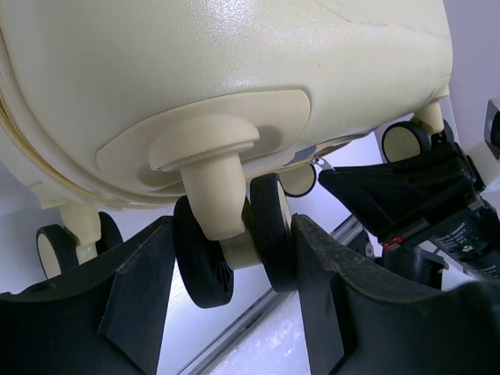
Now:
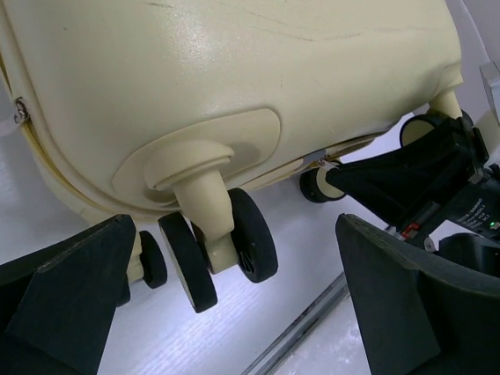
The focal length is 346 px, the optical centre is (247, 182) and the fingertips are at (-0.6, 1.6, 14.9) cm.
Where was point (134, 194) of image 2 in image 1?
[123, 174]
